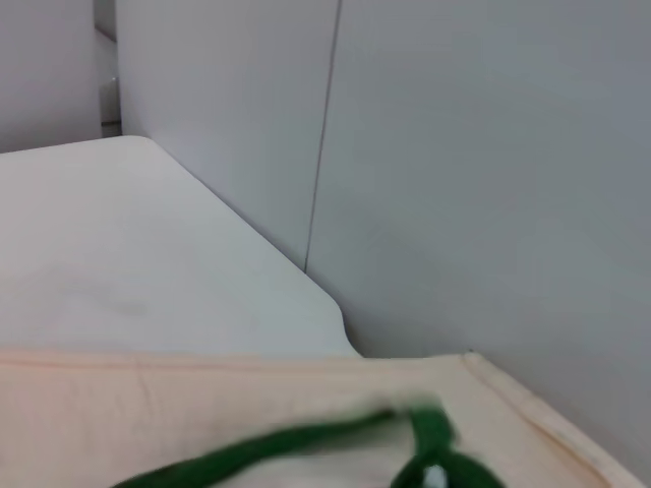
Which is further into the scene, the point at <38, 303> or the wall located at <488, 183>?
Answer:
The point at <38, 303>
